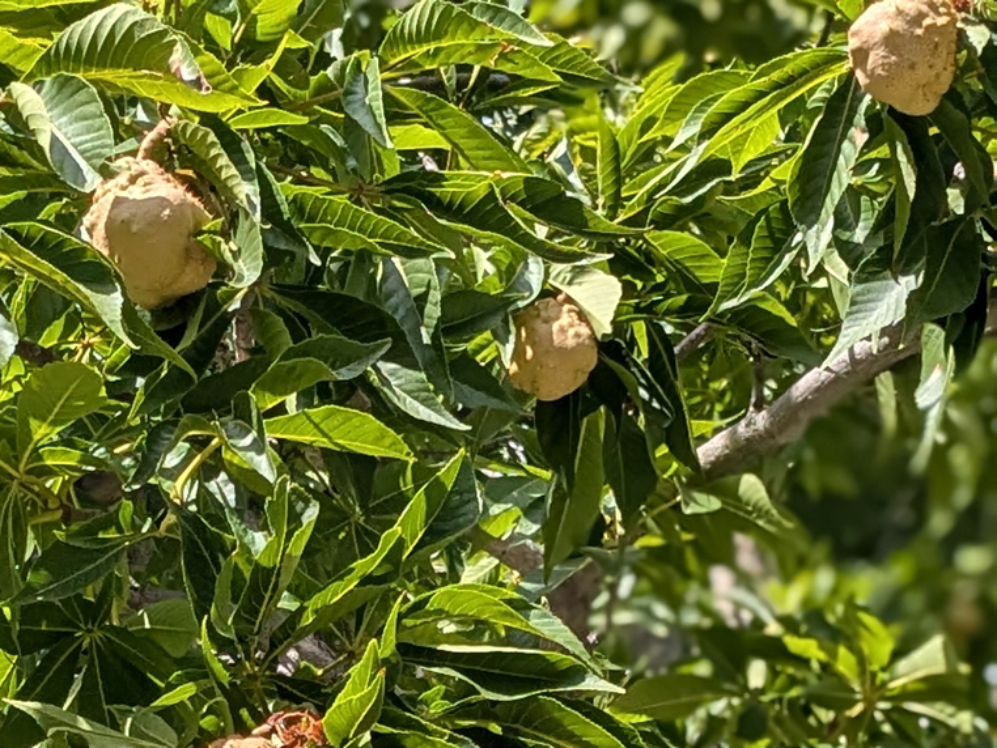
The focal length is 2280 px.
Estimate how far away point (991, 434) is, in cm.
89.7
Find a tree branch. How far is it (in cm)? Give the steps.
Position in the image: (802, 406)
Opposite edges: (703, 468), (917, 338)
Span in the image = √((917 − 703)² + (468 − 338)²) = 250 px
Actual span ≈ 13.0 cm
Depth = focal length × actual span ÷ span in the image = 2280 × 13.0 ÷ 250 = 118.6 cm
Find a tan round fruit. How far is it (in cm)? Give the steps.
Position in the image: (151, 233)
Opposite edges: (117, 162), (181, 296)
Span in the image = √((181 − 117)² + (296 − 162)²) = 148 px
Actual span ≈ 6.2 cm
Depth = focal length × actual span ÷ span in the image = 2280 × 6.2 ÷ 148 = 95.5 cm
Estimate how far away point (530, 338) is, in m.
1.069
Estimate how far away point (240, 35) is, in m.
1.092
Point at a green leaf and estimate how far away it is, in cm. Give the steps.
Position in the image: (80, 279)
Opposite edges: (7, 226), (190, 370)
Span in the image = √((190 − 7)² + (370 − 226)²) = 233 px
Actual span ≈ 9.4 cm
Depth = focal length × actual span ÷ span in the image = 2280 × 9.4 ÷ 233 = 92.0 cm
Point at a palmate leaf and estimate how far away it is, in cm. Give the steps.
Position in the image: (483, 213)
Opposite edges: (397, 177), (595, 258)
Span in the image = √((595 − 397)² + (258 − 177)²) = 214 px
Actual span ≈ 9.6 cm
Depth = focal length × actual span ÷ span in the image = 2280 × 9.6 ÷ 214 = 102.3 cm
